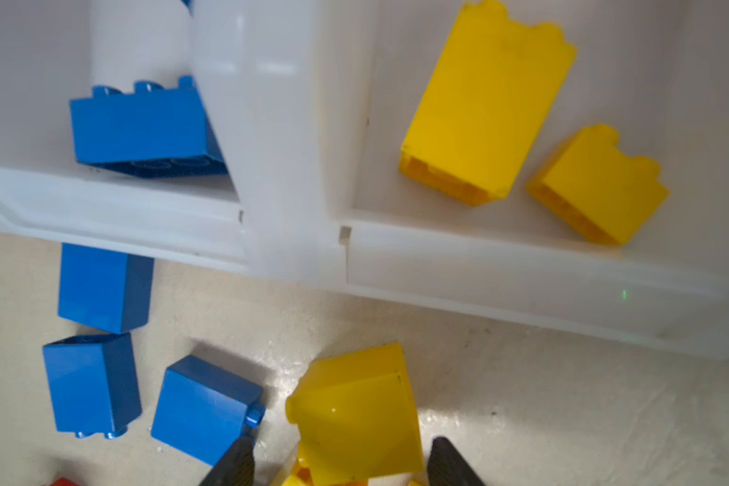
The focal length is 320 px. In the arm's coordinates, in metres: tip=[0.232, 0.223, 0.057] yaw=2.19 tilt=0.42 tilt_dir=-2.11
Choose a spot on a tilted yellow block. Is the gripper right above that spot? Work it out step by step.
Tilted yellow block: at (356, 416)
Where the gripper would land: (347, 429)
Error right in the picture ≈ 0.003 m
Error up in the picture ≈ 0.004 m
Picture right, in the arm's axes = (cos(yaw), sin(yaw)) = (cos(2.19), sin(2.19)) = (-0.580, 0.814)
Picture up, in the arm's axes = (-sin(yaw), cos(yaw)) = (-0.814, -0.580)
Move = error right × picture right + error up × picture up = 0.003 × (-0.580, 0.814) + 0.004 × (-0.814, -0.580) = (-0.005, 0.000) m
Target = tip + move = (0.232, 0.223) + (-0.005, 0.000) = (0.227, 0.223) m
Distance to move = √((-0.005)² + 0.000²) = 0.005 m
Lined up (within 0.02 m)? 0.005 < 0.02, so yes
